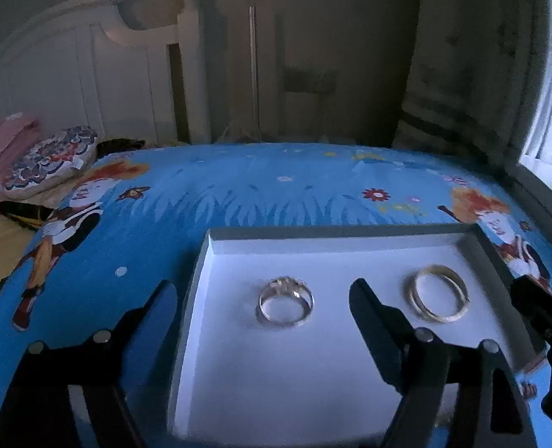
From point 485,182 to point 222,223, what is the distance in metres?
0.49

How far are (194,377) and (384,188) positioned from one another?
0.33 metres

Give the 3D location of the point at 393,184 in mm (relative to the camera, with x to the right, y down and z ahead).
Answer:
(175, -58, 354)

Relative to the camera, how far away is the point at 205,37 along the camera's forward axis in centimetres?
66.8

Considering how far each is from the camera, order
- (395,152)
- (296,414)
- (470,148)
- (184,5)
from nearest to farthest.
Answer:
(296,414) → (395,152) → (470,148) → (184,5)

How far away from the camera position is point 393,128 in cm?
85.5

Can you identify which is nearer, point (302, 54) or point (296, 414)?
point (296, 414)

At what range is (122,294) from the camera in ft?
0.65

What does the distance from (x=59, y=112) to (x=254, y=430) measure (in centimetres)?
123.2

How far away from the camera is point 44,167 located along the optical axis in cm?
47.3

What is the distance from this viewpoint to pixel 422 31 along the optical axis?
1.554ft

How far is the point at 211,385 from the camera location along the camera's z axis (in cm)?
14.5

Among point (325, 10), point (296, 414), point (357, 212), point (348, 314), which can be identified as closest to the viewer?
point (296, 414)

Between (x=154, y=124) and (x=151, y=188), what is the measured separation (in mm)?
652

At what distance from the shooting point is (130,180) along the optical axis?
34.1 cm

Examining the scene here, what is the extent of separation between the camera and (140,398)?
0.13m

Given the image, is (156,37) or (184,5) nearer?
(184,5)

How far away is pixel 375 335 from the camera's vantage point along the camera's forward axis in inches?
3.36

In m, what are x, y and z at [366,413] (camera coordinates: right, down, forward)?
(0.061, 0.125, 0.129)

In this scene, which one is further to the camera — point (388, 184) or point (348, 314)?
point (388, 184)

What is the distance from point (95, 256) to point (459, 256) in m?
0.40

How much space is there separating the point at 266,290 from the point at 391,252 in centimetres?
13.5

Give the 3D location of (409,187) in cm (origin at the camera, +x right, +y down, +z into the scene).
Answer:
(20.1, -5.4, 35.1)
